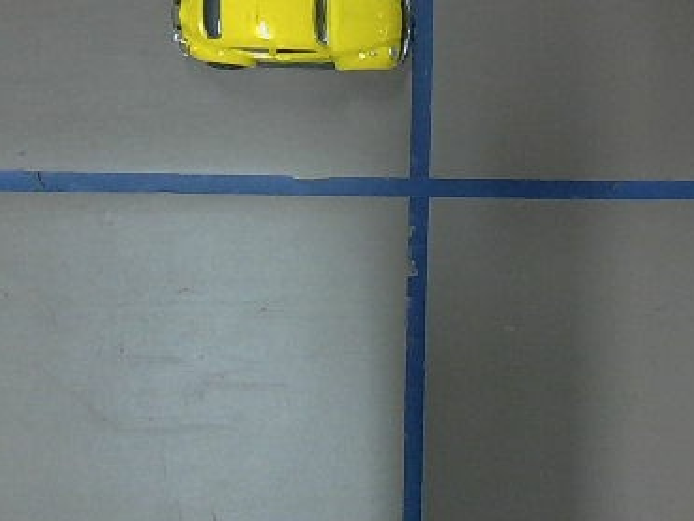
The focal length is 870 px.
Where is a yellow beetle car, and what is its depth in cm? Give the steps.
Location: (241, 15)
Opposite edges: (173, 14), (410, 21)
Apparent size = √((410 - 173)² + (21 - 14)²) = 237 px
True size ≈ 11.4 cm
Distance from the camera = focal length × true size / apparent size = 870 × 11.4 / 237 = 41.8 cm
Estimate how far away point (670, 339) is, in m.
0.47
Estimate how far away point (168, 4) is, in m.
0.43
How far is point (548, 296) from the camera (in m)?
0.46
